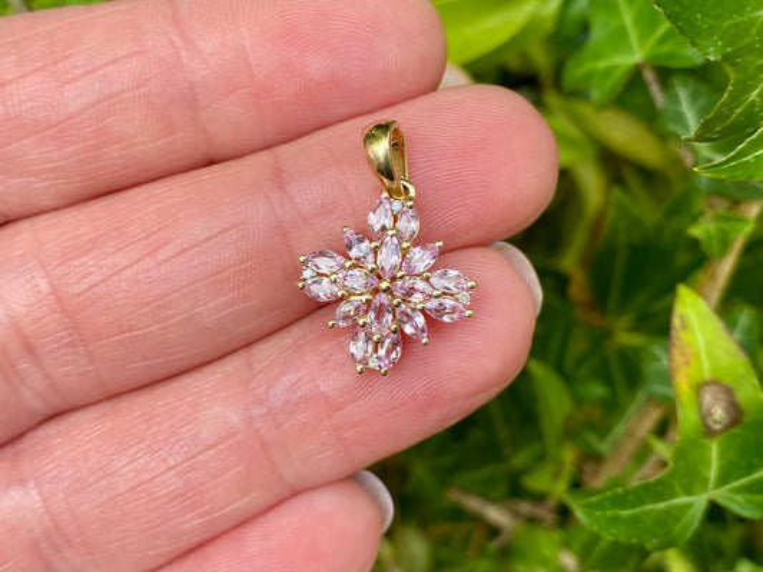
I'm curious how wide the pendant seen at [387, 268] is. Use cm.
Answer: 1.7 cm, roughly.
